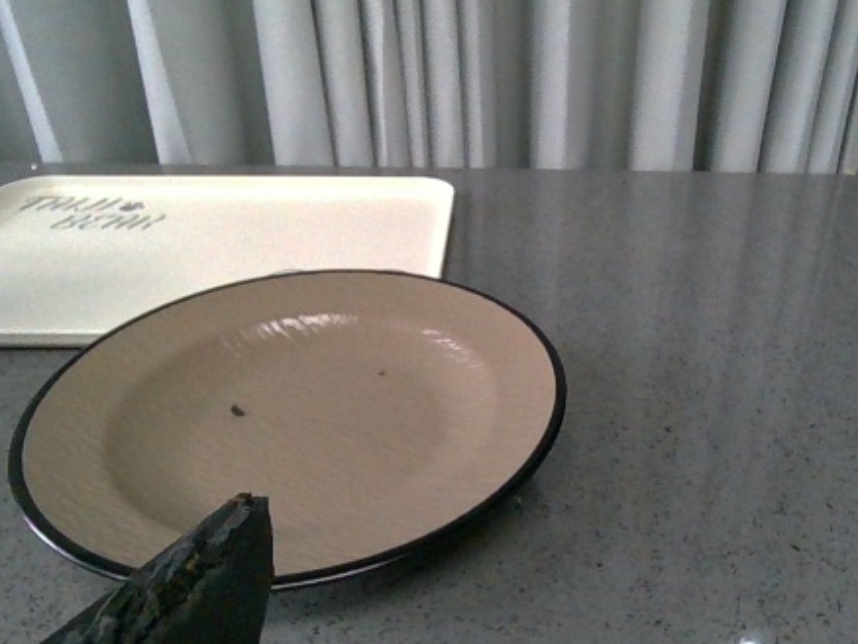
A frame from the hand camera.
**What is the distance that the fingertips are from the plate at pixel <383, 403>, in mm? Roughly is fine. Tell me briefly.**
The plate at pixel <383, 403> is 278 millimetres away.

